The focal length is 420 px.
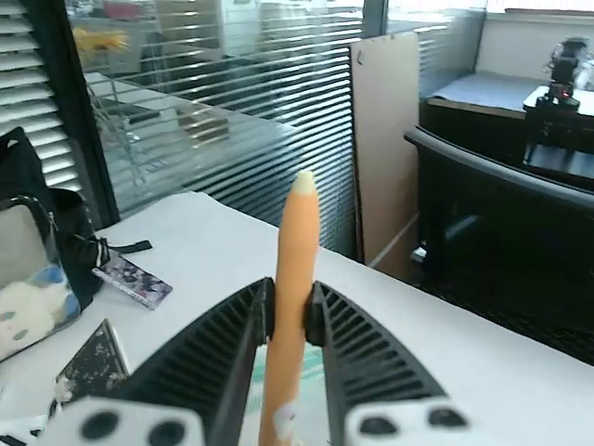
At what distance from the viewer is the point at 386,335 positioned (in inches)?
4.20

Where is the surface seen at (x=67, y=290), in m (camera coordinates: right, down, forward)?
(-0.298, 0.084, 0.524)

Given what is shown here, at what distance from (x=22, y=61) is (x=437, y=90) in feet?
4.836

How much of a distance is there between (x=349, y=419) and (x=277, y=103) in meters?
1.036

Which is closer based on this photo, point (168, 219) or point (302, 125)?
point (168, 219)

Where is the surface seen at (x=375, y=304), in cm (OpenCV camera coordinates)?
(9.8, 11.4, 58.9)

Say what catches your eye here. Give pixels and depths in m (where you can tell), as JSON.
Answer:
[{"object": "dark chair", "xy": [501, 214]}, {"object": "orange pen", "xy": [300, 224], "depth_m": 0.129}]

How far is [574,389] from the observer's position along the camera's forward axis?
18.62 inches

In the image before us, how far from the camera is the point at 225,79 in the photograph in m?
0.908

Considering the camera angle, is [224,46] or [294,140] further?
[294,140]

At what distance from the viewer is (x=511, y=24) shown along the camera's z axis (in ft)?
6.012

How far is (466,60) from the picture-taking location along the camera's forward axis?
184.5 centimetres

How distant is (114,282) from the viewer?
570 mm

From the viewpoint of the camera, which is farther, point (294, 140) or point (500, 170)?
point (294, 140)

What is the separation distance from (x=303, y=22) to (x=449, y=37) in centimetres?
86.6

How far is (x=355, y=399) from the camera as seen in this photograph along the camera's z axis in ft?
0.280

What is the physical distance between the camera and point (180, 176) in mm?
889

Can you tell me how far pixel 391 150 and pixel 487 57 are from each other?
2.948 ft
